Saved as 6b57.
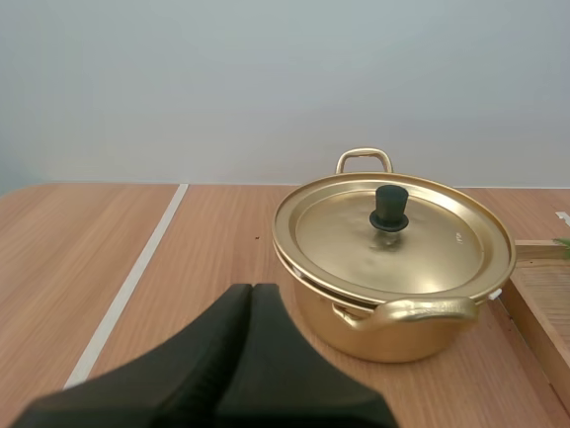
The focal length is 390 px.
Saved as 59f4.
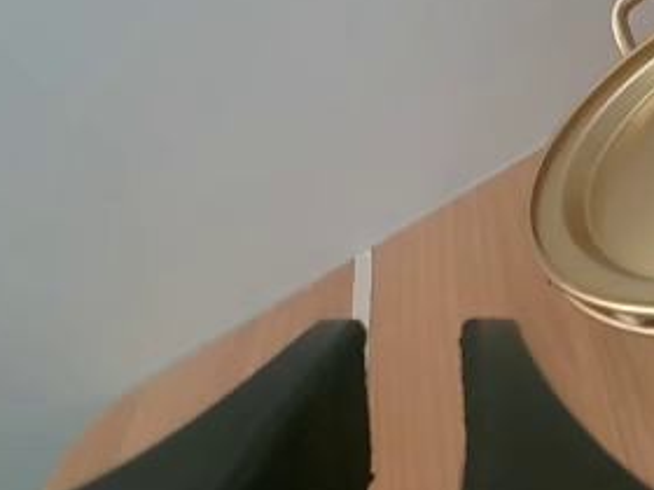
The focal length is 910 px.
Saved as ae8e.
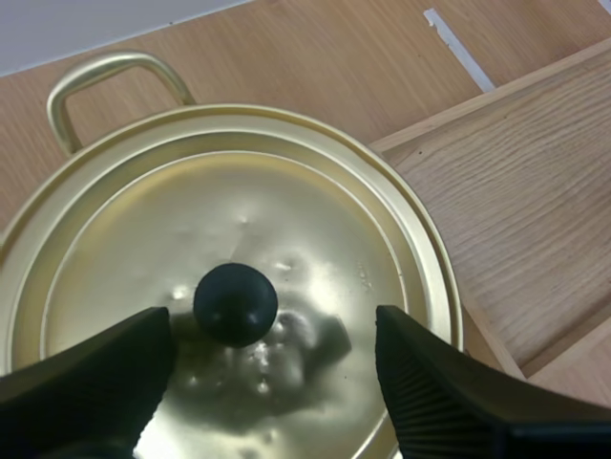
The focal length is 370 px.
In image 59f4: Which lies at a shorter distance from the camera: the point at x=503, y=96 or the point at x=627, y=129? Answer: The point at x=627, y=129.
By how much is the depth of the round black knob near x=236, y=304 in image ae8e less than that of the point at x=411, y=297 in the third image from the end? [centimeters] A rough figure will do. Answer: 9 cm.
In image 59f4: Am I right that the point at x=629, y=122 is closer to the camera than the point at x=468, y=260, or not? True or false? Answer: True.
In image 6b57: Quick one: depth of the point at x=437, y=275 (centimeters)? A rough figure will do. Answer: 23 cm.
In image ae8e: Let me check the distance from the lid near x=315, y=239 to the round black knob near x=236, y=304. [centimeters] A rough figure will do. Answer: 5 cm.
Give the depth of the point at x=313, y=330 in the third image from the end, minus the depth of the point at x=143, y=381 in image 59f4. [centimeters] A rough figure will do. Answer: -31 cm.
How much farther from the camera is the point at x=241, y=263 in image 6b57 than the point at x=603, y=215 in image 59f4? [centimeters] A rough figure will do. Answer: 9 cm.
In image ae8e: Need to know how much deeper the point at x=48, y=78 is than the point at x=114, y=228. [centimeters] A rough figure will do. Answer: 9 cm.
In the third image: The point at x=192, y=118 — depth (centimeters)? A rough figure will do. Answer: 15 cm.
